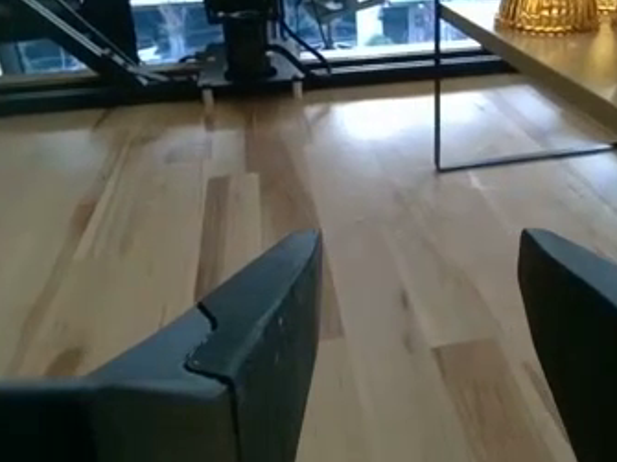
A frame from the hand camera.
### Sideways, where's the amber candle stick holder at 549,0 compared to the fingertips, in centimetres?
10.1 cm right

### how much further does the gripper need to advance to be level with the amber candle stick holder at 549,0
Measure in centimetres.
29.3 cm

